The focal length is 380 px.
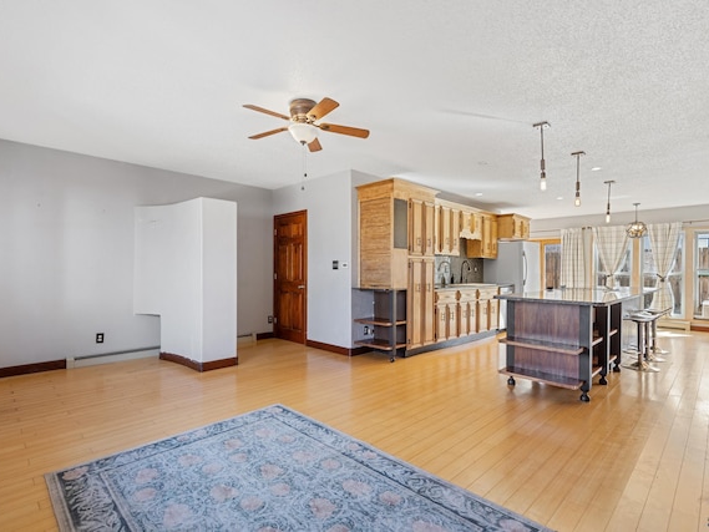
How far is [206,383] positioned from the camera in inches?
162

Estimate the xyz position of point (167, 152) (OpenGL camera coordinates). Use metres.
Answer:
(-2.29, 1.38, -4.61)

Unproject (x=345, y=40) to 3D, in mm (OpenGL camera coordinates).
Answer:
(-57, 1392, -2363)

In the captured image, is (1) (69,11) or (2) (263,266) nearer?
(1) (69,11)

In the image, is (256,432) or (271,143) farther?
(271,143)

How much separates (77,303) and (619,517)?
556 centimetres

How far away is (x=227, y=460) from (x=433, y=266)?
413 centimetres

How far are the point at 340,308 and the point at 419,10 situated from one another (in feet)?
13.3

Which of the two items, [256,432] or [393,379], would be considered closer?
[256,432]

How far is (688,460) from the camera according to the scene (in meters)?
2.60

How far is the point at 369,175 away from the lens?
576 cm

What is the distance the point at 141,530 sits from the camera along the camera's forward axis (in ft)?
5.96

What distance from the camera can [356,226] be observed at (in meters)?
5.59

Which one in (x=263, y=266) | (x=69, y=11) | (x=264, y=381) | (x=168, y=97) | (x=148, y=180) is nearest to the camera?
(x=69, y=11)

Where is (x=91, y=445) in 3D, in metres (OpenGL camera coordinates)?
(-1.87, -1.28, -2.67)

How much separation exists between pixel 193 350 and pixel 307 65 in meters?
3.58

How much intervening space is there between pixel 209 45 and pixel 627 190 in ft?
22.8

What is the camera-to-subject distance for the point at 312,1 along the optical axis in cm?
202

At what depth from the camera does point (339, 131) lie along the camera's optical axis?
10.3 feet

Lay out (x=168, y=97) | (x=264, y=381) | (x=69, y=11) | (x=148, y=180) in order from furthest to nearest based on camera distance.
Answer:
(x=148, y=180) > (x=264, y=381) > (x=168, y=97) > (x=69, y=11)

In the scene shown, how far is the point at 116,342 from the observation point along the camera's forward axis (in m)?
4.97

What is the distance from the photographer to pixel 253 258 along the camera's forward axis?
646cm

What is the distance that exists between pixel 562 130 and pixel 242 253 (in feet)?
15.6
